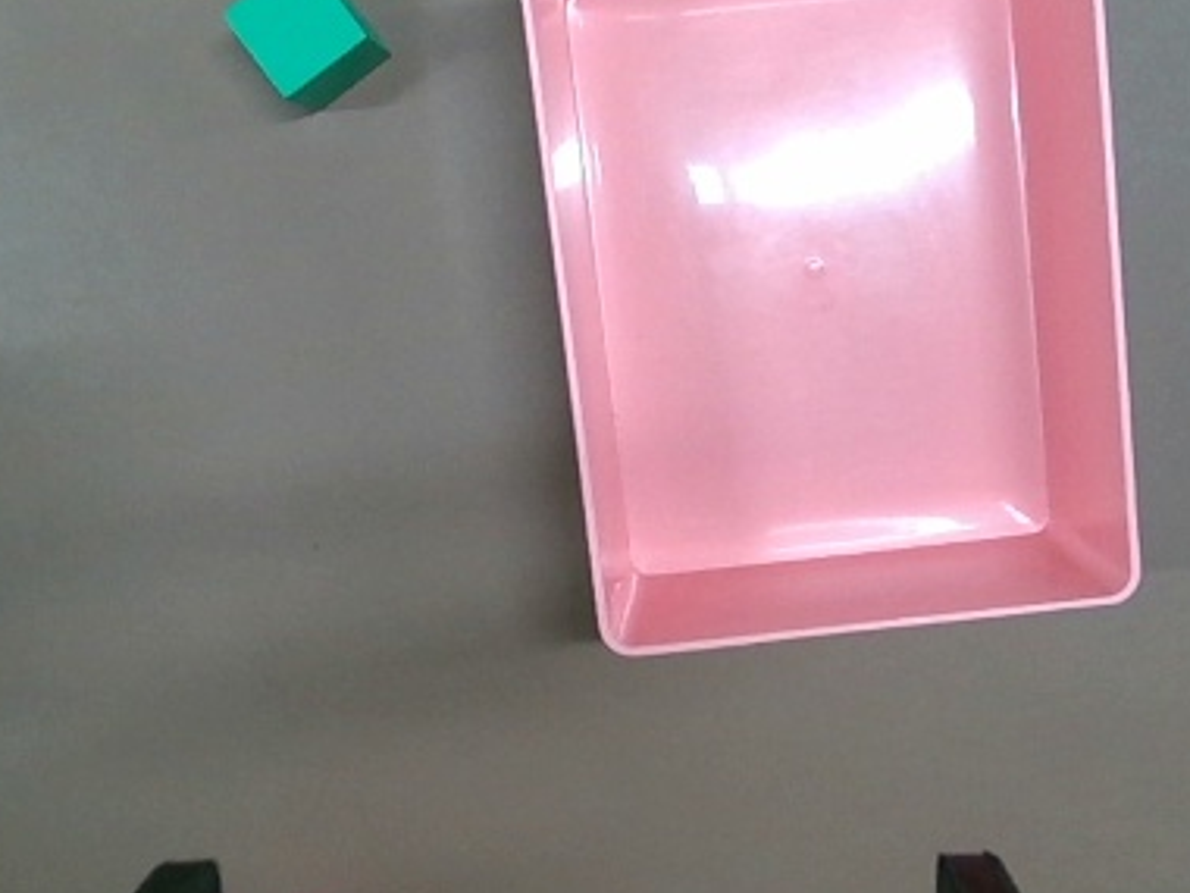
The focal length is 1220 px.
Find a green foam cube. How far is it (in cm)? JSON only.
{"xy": [295, 20], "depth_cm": 55.7}
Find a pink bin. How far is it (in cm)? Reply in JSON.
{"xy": [825, 130], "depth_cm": 60.7}
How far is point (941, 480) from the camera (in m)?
0.632
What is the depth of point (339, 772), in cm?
66.2
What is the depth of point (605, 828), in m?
0.664
